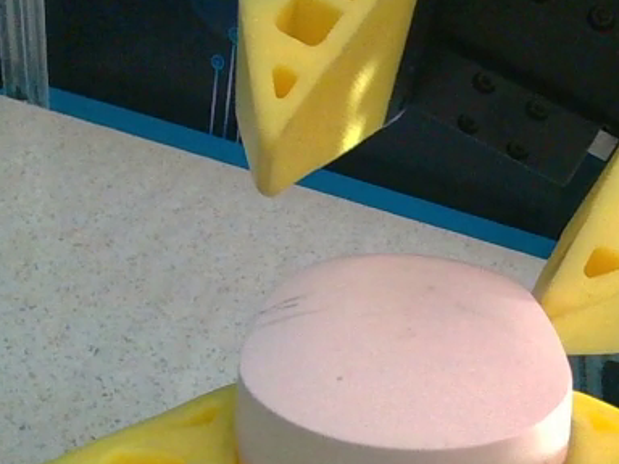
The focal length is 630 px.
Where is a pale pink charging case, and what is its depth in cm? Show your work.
Location: (405, 403)
Opposite edges: (236, 422), (569, 422)
Size in the image = 569 - 236 = 333 px
True size ≈ 3.5 cm
Distance = focal length × true size / size in the image = 630 × 3.5 / 333 = 6.6 cm
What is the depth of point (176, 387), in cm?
44.2
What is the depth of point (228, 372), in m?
0.46
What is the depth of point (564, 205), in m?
0.73
